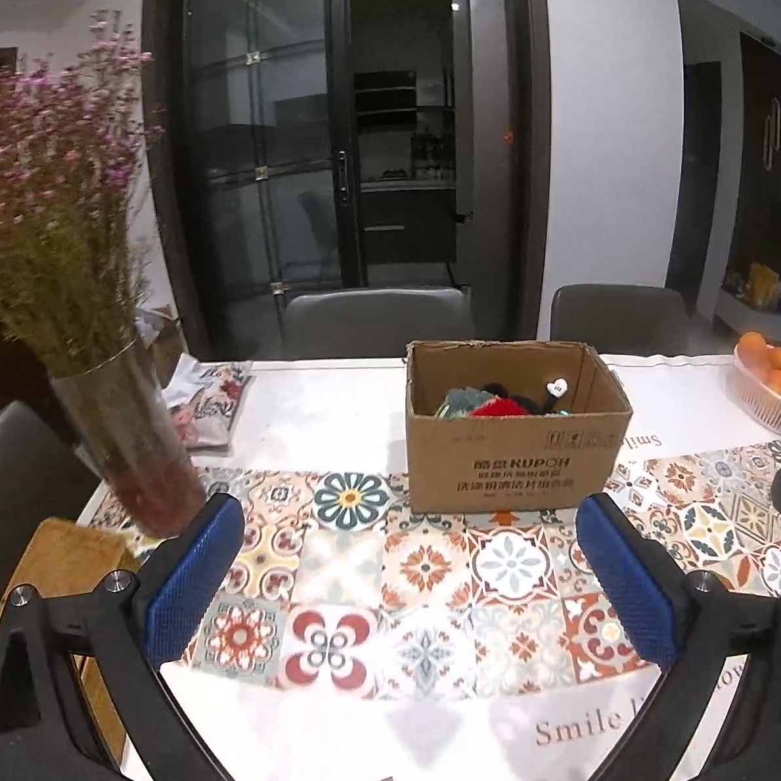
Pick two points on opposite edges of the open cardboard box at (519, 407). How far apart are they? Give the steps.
Real span ~ 20.5 cm
Edges: (519, 341), (519, 511)
Span in the image = 511 - 341 = 170 px
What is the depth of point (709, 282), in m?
2.33
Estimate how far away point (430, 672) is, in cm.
29.6
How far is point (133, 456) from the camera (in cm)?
36.0
